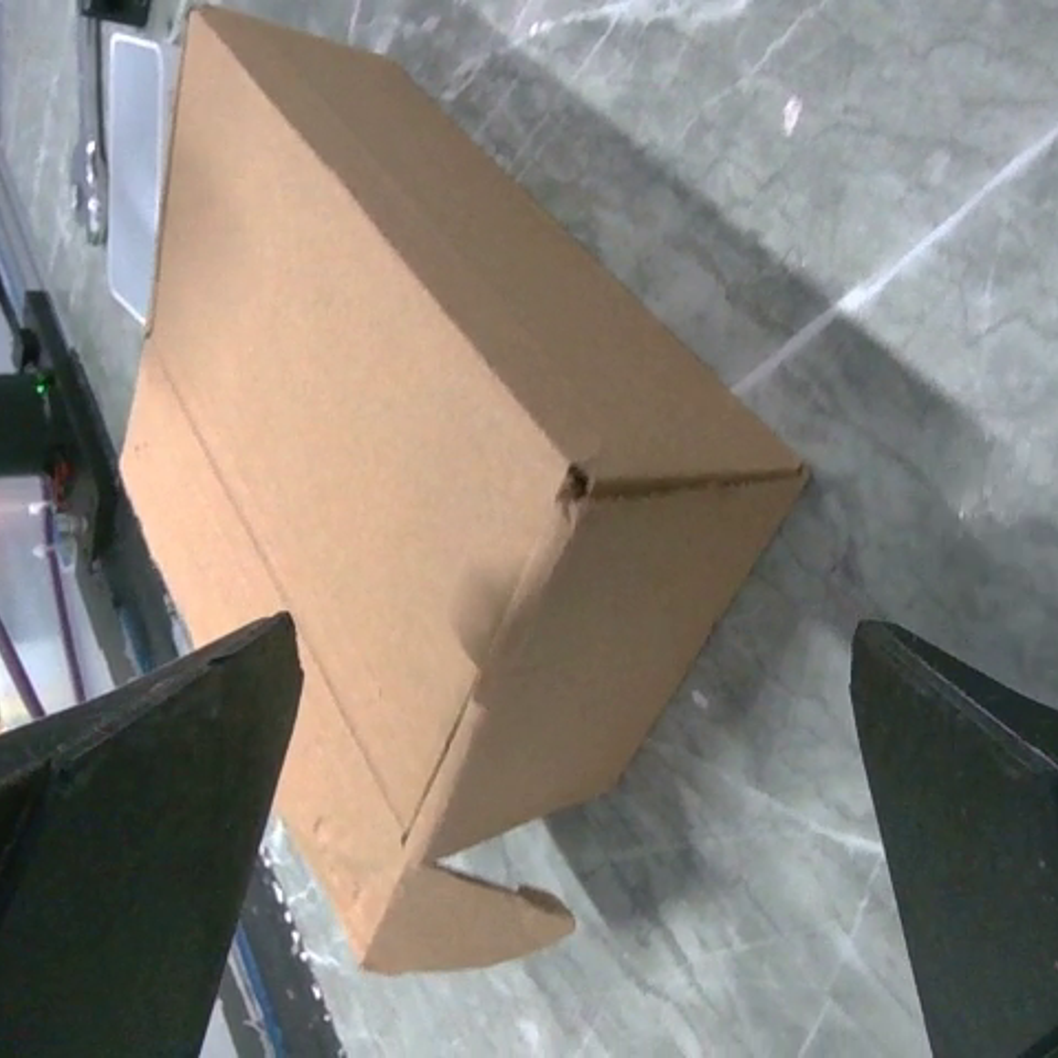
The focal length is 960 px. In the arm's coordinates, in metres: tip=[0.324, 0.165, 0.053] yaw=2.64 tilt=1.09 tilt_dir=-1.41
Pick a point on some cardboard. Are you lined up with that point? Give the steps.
Cardboard: at (448, 463)
Spot straight below the gripper: (601, 639)
Error right in the image: about -0.022 m
Error up in the image: about 0.028 m
Image right, in the arm's axes = (cos(yaw), sin(yaw)) = (cos(2.64), sin(2.64)) = (-0.877, 0.481)
Image up, in the arm's axes = (-sin(yaw), cos(yaw)) = (-0.481, -0.877)
Move = error right * image right + error up * image up = -0.022 * (-0.877, 0.481) + 0.028 * (-0.481, -0.877) = (0.006, -0.035) m
Goal = tip + move = (0.324, 0.165) + (0.006, -0.035) = (0.330, 0.130) m
Length of the move = sqrt(0.006^2 + (-0.035)^2) = 0.036 m
Lined up (within 0.02 m)? 0.036 >= 0.02, so no
